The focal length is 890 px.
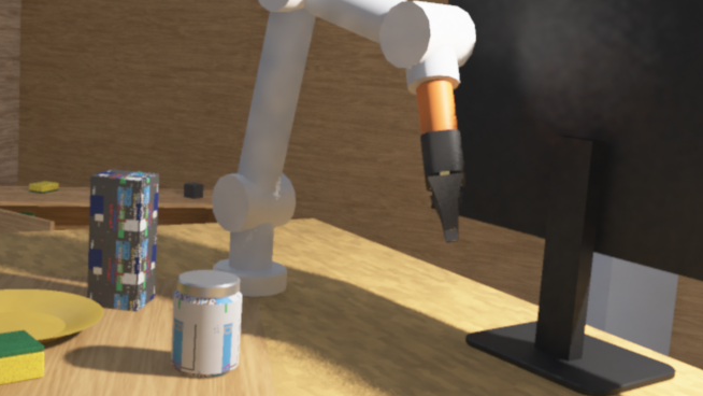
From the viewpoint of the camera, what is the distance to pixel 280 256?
1.572 metres

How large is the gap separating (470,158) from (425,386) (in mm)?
374

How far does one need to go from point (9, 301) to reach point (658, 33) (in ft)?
2.857

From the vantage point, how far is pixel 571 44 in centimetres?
110.6

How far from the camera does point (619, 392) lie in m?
1.030

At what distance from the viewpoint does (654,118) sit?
40.12 inches

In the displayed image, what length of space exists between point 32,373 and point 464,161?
0.642 m

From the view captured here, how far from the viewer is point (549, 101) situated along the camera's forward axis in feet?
3.730

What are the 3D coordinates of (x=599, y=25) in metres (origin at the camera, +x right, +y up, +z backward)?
(0.297, 0.207, -1.072)

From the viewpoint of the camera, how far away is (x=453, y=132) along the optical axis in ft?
3.533

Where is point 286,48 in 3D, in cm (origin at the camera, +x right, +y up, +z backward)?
(-9.0, 20.6, -122.6)

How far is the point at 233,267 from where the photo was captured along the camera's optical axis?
1322mm

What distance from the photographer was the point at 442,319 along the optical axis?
1270 mm

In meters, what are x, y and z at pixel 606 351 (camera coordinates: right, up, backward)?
(0.325, -0.195, -1.150)

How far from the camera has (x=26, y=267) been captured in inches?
54.23
